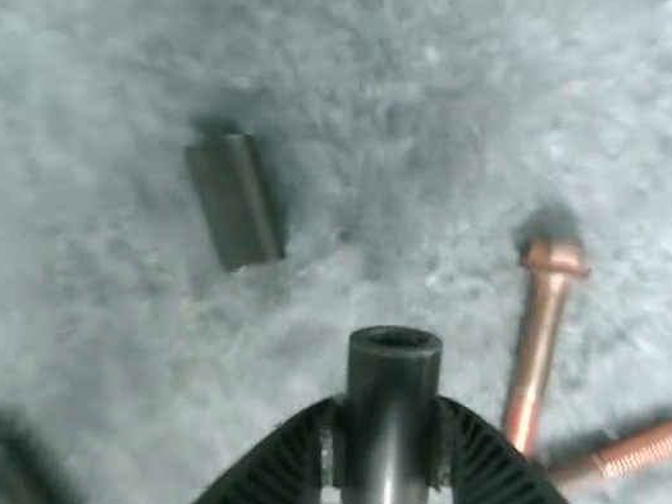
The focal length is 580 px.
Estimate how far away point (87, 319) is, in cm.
16.2
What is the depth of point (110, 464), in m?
0.171
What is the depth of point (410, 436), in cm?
11.4
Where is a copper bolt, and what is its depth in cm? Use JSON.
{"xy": [553, 262], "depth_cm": 15.5}
